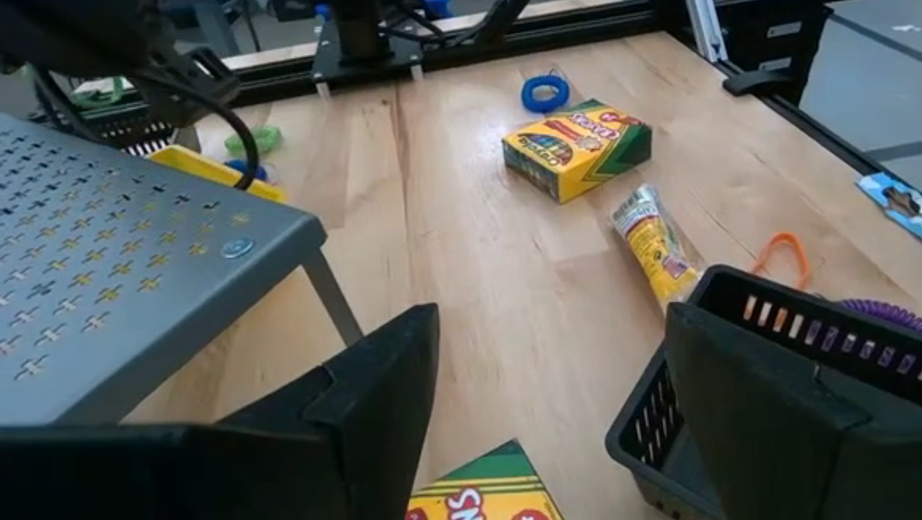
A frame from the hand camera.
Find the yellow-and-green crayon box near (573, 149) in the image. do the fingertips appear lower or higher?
Lower
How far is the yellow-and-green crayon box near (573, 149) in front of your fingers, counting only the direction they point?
11.5 inches
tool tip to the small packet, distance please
8.6 inches
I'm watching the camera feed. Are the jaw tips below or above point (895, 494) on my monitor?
Above
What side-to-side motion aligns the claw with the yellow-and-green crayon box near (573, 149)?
Right by 1.5 inches
